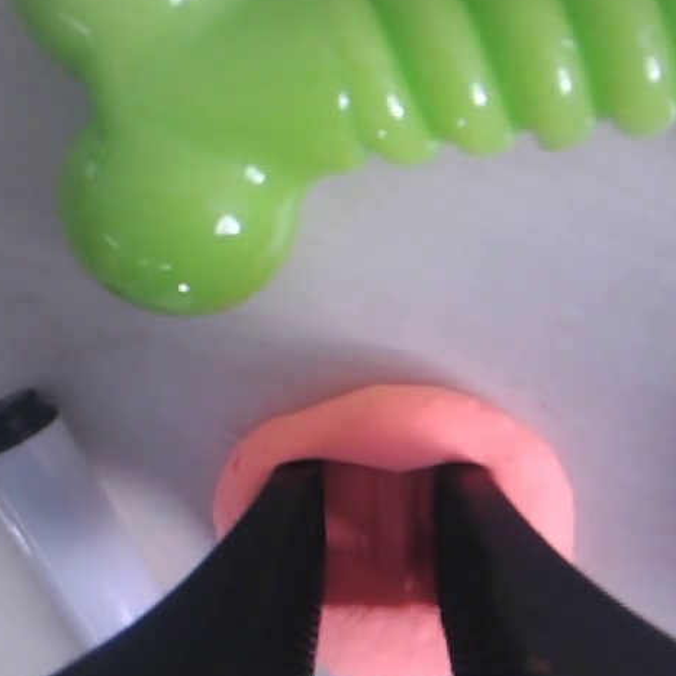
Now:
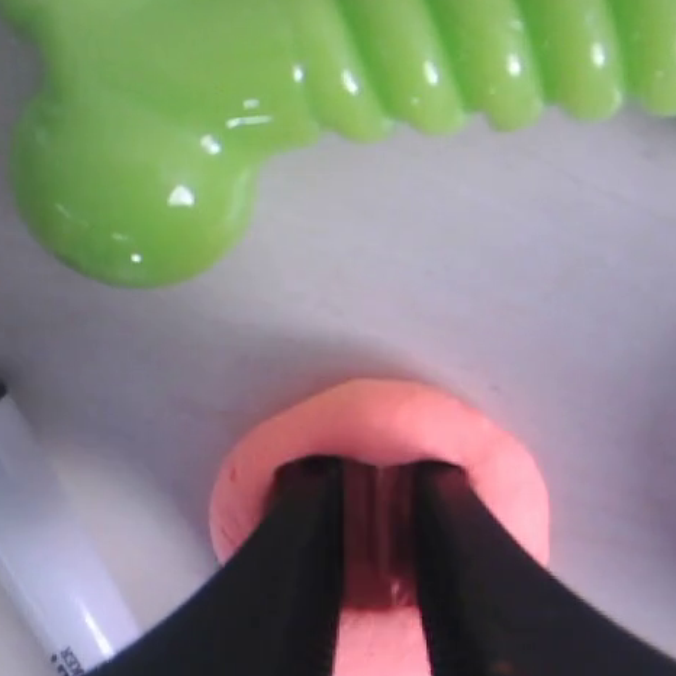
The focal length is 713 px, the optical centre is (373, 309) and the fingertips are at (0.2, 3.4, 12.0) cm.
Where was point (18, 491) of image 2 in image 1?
[68, 507]
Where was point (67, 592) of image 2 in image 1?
[107, 592]
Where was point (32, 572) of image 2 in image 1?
[75, 576]
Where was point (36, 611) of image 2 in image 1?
[76, 611]
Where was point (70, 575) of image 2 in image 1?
[111, 576]
